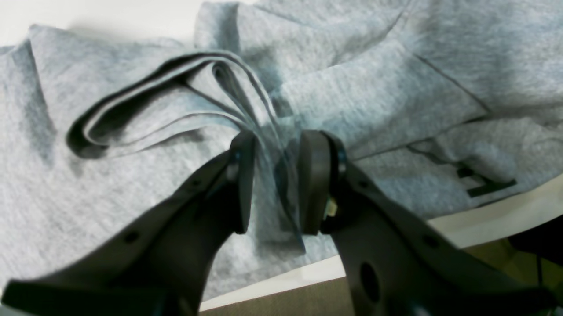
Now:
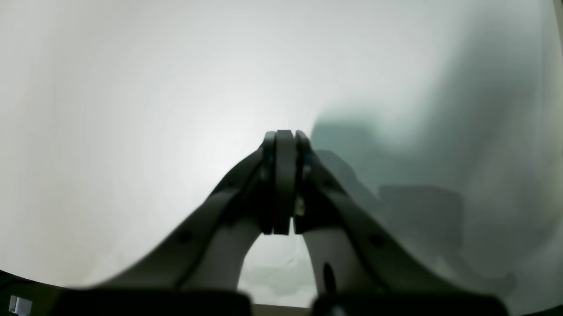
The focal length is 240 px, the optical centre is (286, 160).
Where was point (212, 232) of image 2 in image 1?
on the gripper
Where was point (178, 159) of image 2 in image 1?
out of view
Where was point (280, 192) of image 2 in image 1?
moved
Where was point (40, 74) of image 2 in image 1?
out of view
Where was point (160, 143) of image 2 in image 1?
out of view
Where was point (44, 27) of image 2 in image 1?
out of view
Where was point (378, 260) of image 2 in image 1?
on the gripper
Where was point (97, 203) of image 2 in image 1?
out of view
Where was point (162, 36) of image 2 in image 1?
out of view
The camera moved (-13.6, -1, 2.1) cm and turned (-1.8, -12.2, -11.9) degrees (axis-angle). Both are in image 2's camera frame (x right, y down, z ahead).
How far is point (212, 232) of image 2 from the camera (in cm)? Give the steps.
In image 1: it moves with the camera, so can't triangulate
Depth ~ 6.5 cm
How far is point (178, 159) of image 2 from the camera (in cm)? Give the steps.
In image 1: out of view, so can't triangulate
Depth ~ 18.7 cm
